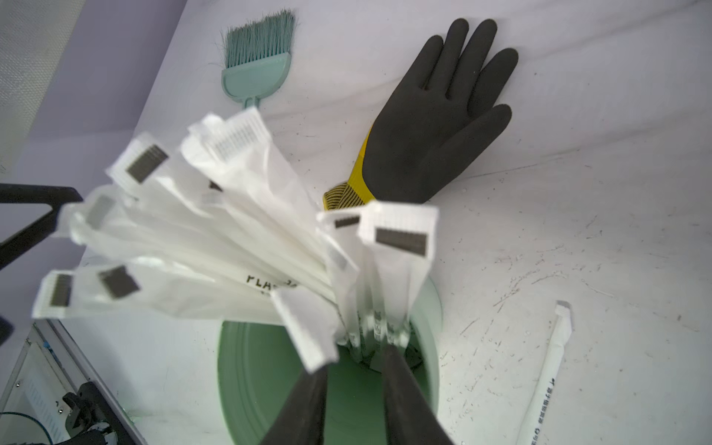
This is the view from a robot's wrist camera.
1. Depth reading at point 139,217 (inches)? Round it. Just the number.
3
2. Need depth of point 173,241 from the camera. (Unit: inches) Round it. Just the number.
3
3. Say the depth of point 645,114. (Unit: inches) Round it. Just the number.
8
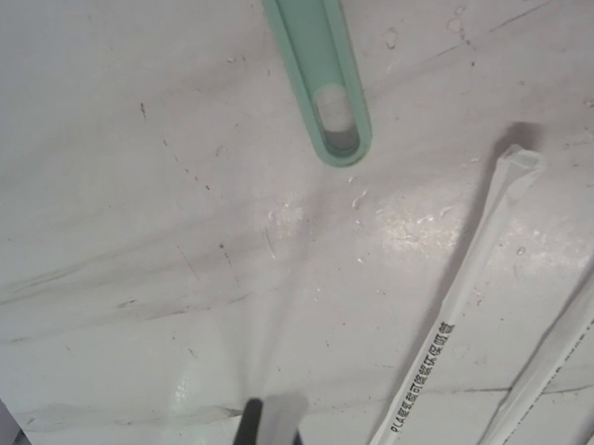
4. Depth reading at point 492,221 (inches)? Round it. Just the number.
6
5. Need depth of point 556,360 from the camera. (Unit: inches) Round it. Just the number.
7
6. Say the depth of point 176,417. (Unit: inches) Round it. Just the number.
11
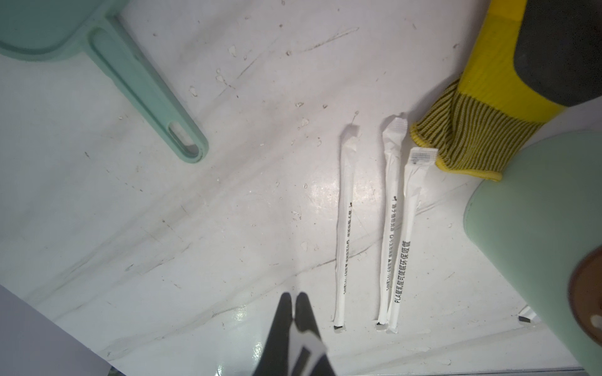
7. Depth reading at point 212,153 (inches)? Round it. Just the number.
6
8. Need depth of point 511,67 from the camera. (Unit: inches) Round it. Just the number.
4
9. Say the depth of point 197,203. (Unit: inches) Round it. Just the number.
7
